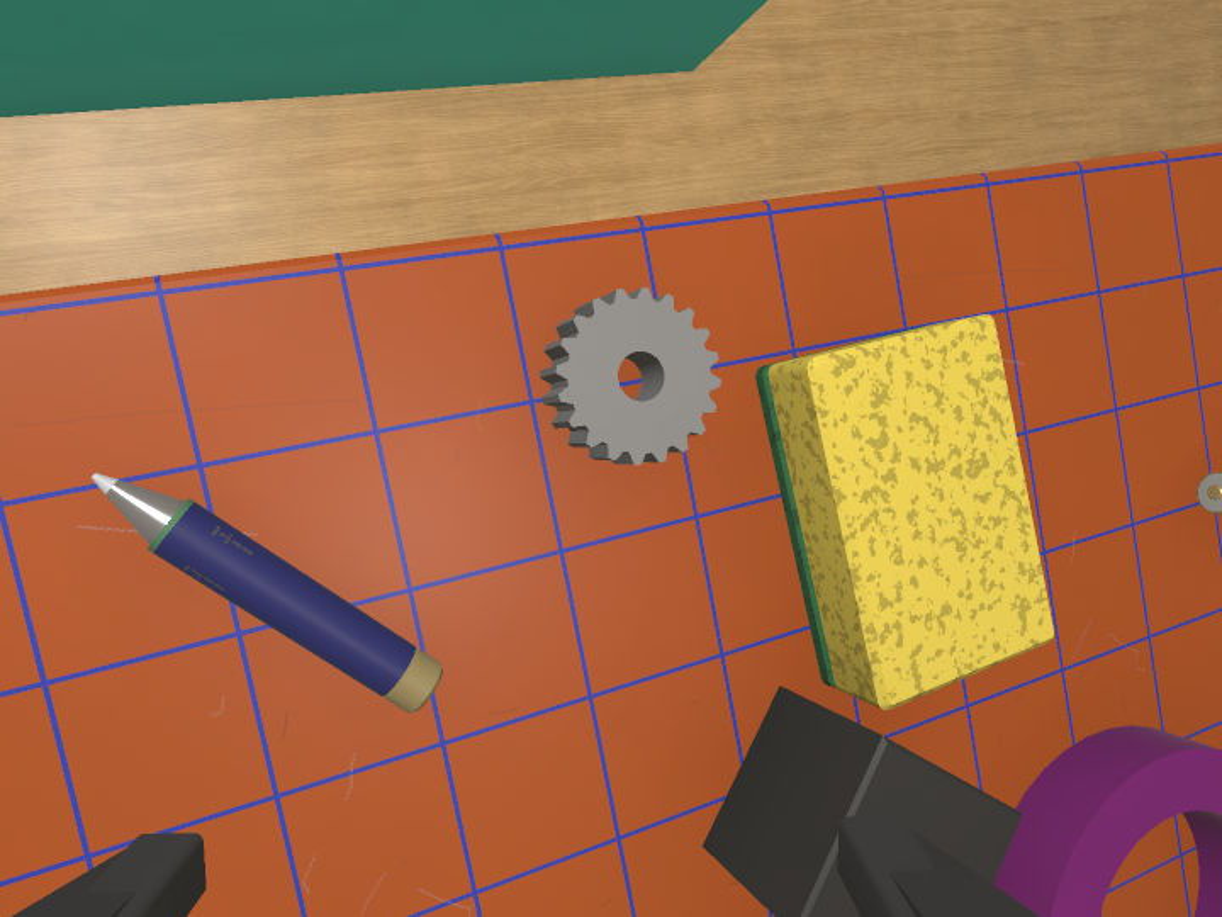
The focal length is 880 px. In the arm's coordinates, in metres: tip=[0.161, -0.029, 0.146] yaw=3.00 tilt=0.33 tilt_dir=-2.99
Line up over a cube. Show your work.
Cube: at (832, 781)
Where the gripper would land: (425, 681)
Error right in the picture: about 0.092 m
Error up in the picture: about -0.027 m
Picture right, in the arm's axes = (cos(yaw), sin(yaw)) = (cos(3.00), sin(3.00)) = (-0.990, 0.141)
Picture up, in the arm's axes = (-sin(yaw), cos(yaw)) = (-0.141, -0.990)
Move = error right * picture right + error up * picture up = 0.092 * (-0.990, 0.141) + (-0.027) * (-0.141, -0.990) = (-0.087, 0.040) m
New position = tip + move = (0.161, -0.029) + (-0.087, 0.040) = (0.074, 0.011) m
Distance to move = sqrt((-0.087)^2 + 0.040^2) = 0.096 m
Already lined up (within 0.02 m)? 0.096 >= 0.02, so no
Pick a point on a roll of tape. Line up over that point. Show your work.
Roll of tape: at (1110, 815)
Where the gripper would land: (425, 681)
Error right in the picture: about 0.198 m
Error up in the picture: about -0.057 m
Picture right, in the arm's axes = (cos(yaw), sin(yaw)) = (cos(3.00), sin(3.00)) = (-0.990, 0.141)
Picture up, in the arm's axes = (-sin(yaw), cos(yaw)) = (-0.141, -0.990)
Move = error right * picture right + error up * picture up = 0.198 * (-0.990, 0.141) + (-0.057) * (-0.141, -0.990) = (-0.188, 0.084) m
New position = tip + move = (0.161, -0.029) + (-0.188, 0.084) = (-0.027, 0.055) m
Distance to move = sqrt((-0.188)^2 + 0.084^2) = 0.206 m
Already lined up (within 0.02 m)? 0.206 >= 0.02, so no
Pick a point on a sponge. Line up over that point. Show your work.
Sponge: at (907, 508)
Where the gripper would land: (425, 681)
Error right in the picture: about 0.121 m
Error up in the picture: about 0.037 m
Picture right, in the arm's axes = (cos(yaw), sin(yaw)) = (cos(3.00), sin(3.00)) = (-0.990, 0.141)
Picture up, in the arm's axes = (-sin(yaw), cos(yaw)) = (-0.141, -0.990)
Move = error right * picture right + error up * picture up = 0.121 * (-0.990, 0.141) + 0.037 * (-0.141, -0.990) = (-0.125, -0.020) m
New position = tip + move = (0.161, -0.029) + (-0.125, -0.020) = (0.036, -0.049) m
Distance to move = sqrt((-0.125)^2 + (-0.020)^2) = 0.127 m
Already lined up (within 0.02 m)? 0.127 >= 0.02, so no
